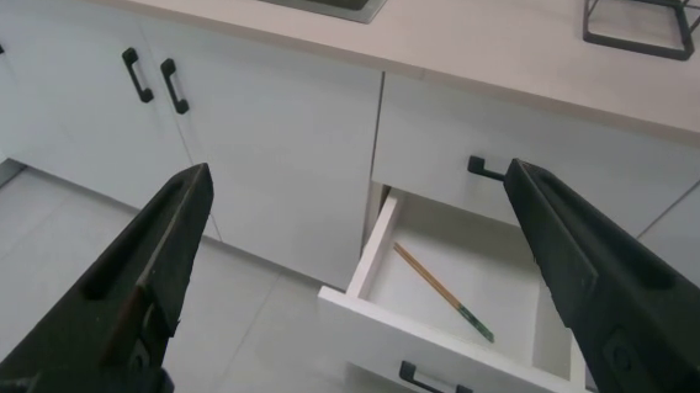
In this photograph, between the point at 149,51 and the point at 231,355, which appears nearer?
the point at 149,51

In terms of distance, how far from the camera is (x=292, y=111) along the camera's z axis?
57.2 centimetres

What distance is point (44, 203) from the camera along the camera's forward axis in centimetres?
111.0

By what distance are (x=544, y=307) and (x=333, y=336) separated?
361 millimetres

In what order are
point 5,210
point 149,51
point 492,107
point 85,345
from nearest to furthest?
1. point 85,345
2. point 492,107
3. point 149,51
4. point 5,210

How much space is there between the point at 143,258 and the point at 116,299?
12mm

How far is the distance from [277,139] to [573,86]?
15.92 inches

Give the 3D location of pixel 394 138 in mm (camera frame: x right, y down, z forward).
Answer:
(59, -78, 551)

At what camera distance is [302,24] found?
475 millimetres

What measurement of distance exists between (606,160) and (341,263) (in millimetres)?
534

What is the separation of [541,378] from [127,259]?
1.723ft

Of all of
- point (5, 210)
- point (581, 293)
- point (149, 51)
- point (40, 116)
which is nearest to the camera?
point (581, 293)

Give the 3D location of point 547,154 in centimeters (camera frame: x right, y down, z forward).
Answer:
(23.5, -5.0, 49.1)

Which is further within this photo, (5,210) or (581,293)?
(5,210)

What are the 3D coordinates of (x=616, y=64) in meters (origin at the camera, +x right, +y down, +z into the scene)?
(0.305, -0.151, 0.471)

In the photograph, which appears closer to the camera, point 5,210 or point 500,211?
point 500,211

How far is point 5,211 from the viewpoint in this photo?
1089 mm

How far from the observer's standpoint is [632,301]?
7.9 centimetres

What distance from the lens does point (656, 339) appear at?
0.073m

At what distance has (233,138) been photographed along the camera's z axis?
0.665m

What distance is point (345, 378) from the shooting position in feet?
2.975

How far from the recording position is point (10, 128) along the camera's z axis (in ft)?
2.996

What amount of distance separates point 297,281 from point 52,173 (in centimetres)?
71.4
